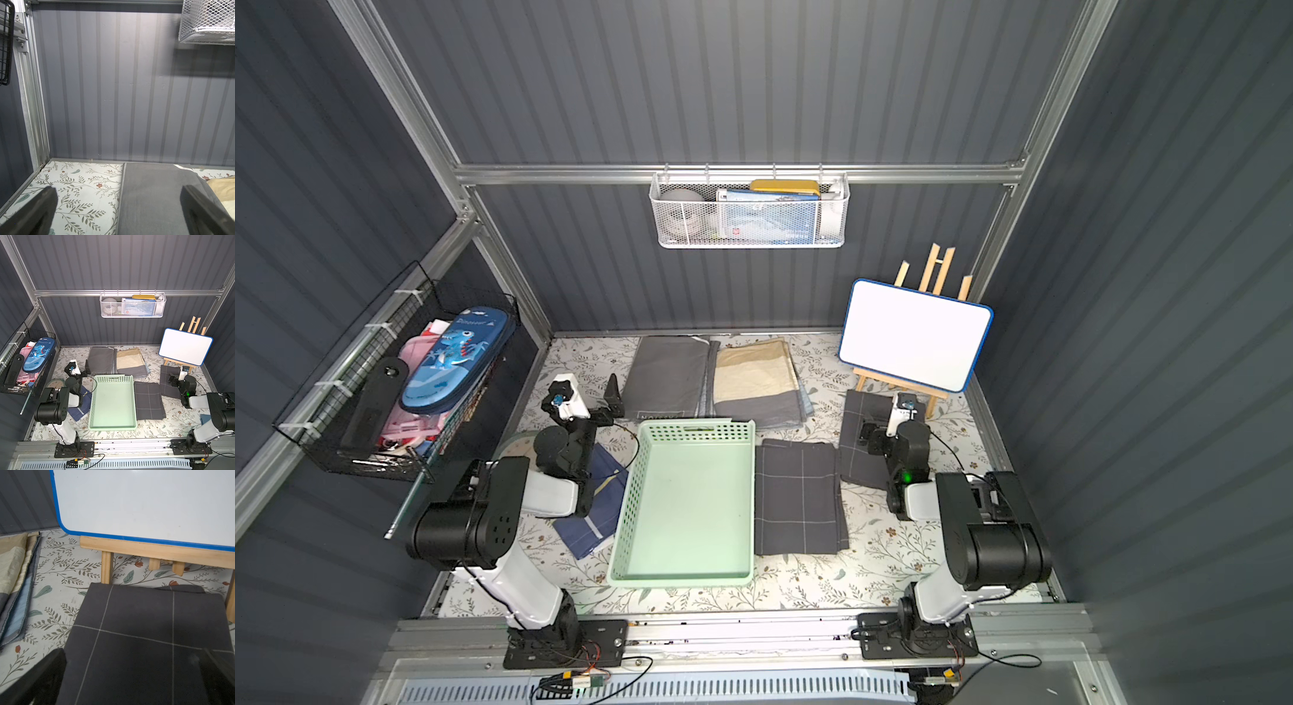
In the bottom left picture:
[request] How should I move — left/right, up/down — so the gripper aims at the easel at (179, 553)?
A) left 4.5 centimetres, then down 4.0 centimetres
B) left 4.5 centimetres, then up 4.0 centimetres
C) right 4.5 centimetres, then down 4.0 centimetres
D) right 4.5 centimetres, then up 4.0 centimetres
[reply] D
[request] Need depth of the easel at (179, 553) from the camera.
A) 41.7 centimetres
B) 25.0 centimetres
C) 15.0 centimetres
D) 9.0 centimetres
[reply] C
